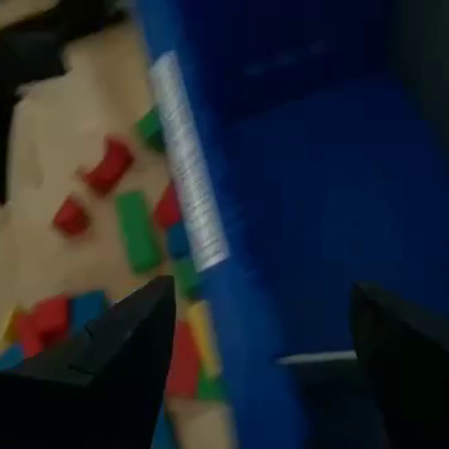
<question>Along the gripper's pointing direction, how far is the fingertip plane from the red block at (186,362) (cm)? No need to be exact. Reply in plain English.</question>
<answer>18 centimetres or so.</answer>
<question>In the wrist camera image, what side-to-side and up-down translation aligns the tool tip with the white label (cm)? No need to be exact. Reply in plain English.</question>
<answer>Needs 3 centimetres to the left and 2 centimetres up to point at the white label.</answer>
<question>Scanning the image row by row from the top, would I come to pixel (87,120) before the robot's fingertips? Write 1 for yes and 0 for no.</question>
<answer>1.</answer>
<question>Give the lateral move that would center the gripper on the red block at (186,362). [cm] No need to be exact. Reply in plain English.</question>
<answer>Maybe 4 centimetres to the left.</answer>
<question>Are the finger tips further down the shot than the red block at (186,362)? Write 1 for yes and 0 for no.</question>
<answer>0.</answer>
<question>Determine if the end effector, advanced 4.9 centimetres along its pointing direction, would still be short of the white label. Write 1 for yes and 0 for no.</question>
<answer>1</answer>
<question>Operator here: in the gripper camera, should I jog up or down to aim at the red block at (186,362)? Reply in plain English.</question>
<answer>Shift down.</answer>
